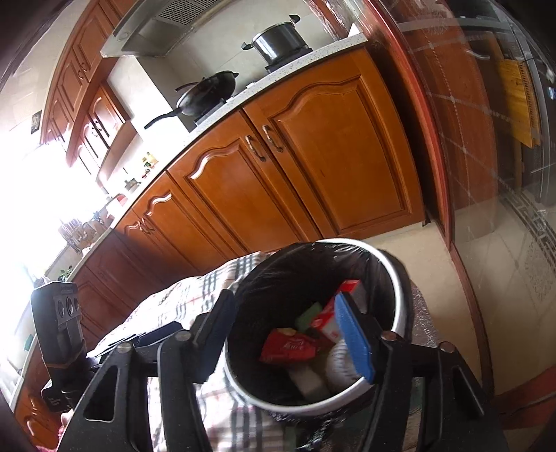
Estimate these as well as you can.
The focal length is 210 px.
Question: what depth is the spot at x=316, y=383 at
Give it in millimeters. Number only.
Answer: 191

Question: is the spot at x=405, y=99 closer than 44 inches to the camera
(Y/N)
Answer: Y

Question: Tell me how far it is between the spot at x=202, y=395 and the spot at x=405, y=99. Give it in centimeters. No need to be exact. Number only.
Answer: 82

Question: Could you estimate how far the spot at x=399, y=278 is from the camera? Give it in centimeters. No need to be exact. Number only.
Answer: 15

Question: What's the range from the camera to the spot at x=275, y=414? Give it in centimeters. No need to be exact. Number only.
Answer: 14

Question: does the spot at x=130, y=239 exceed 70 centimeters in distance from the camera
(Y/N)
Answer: Y

